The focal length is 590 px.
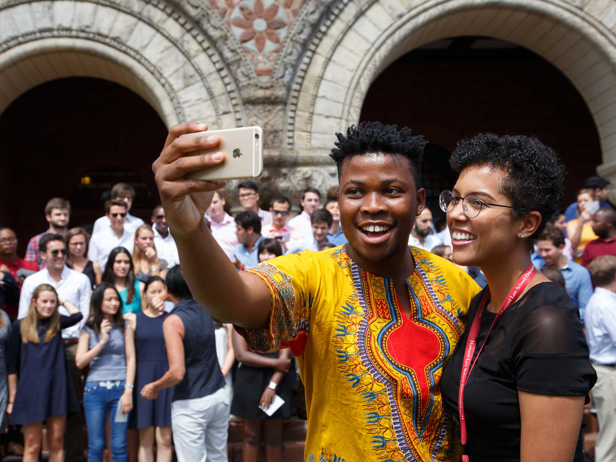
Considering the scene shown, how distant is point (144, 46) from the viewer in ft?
23.0

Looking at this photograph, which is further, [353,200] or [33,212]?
[33,212]

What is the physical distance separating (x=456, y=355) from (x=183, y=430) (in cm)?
280

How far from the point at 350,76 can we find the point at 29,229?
7.87m

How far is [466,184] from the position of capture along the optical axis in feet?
5.65

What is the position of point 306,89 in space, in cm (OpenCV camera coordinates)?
(-2, -169, 706)

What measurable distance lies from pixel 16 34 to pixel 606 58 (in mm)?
7064

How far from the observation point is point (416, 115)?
12.1 metres

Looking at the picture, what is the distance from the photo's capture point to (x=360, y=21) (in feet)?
23.3

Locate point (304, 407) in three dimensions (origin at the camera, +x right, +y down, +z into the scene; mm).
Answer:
(-31, 1515, 5079)

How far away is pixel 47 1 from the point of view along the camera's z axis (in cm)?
693

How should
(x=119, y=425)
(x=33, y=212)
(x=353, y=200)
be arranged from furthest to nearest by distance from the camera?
(x=33, y=212) → (x=119, y=425) → (x=353, y=200)

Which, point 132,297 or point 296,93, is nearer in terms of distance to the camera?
point 132,297

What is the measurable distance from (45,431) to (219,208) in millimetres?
2581

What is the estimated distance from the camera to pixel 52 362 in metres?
4.41

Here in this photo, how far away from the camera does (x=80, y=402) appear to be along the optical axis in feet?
16.0

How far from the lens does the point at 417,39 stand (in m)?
7.59

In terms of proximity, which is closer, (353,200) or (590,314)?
(353,200)

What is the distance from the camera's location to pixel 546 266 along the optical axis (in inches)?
189

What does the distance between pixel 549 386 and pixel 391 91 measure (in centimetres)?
1117

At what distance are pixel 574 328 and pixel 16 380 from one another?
14.0 ft

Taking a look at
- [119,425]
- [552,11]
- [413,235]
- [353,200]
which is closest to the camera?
[353,200]

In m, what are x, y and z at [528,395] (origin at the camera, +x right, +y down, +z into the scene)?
(0.53, 0.40, 1.44)
